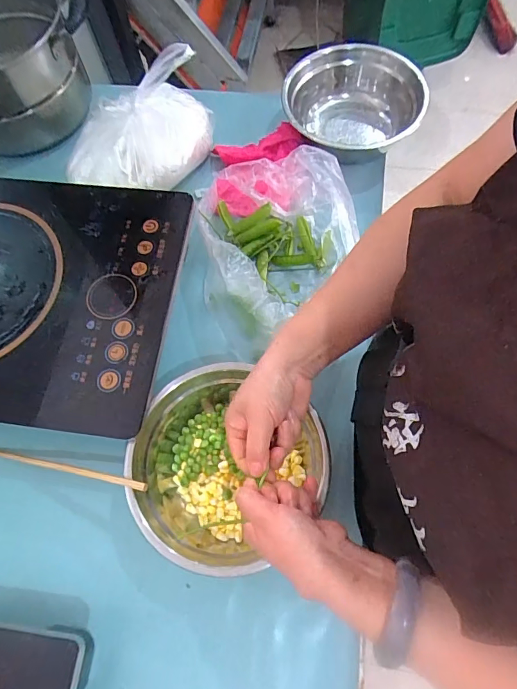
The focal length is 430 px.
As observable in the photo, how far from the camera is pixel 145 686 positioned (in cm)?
43.6

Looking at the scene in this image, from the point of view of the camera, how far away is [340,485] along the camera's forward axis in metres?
0.500

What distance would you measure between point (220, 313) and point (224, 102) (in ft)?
1.371

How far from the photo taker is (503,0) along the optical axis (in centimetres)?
182.9

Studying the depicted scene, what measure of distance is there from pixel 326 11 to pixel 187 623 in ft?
8.643

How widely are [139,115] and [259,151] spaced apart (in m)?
0.181

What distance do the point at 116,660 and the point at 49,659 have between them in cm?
8.3

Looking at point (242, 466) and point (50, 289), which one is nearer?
point (242, 466)

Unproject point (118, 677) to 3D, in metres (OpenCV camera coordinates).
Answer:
(-0.145, 0.345, 0.441)

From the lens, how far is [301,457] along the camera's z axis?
0.493 m

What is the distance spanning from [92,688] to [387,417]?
42.0 centimetres

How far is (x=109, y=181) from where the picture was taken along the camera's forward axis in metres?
0.594

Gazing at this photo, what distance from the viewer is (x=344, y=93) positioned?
70.9cm

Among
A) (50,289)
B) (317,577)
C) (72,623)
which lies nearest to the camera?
(317,577)

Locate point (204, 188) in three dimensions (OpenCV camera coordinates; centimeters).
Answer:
(-8.4, -24.4, 66.9)

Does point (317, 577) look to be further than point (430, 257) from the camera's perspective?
Yes

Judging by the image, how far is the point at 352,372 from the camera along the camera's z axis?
511 mm

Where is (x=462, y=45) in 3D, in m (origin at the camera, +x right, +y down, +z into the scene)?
(0.827, -1.214, 1.727)

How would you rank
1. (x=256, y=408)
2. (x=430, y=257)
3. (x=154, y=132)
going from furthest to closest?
(x=154, y=132), (x=256, y=408), (x=430, y=257)

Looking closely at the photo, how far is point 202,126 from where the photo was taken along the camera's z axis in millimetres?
645

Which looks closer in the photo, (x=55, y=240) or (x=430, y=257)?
(x=430, y=257)

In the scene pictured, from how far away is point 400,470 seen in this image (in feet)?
0.901

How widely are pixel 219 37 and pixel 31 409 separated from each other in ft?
5.174
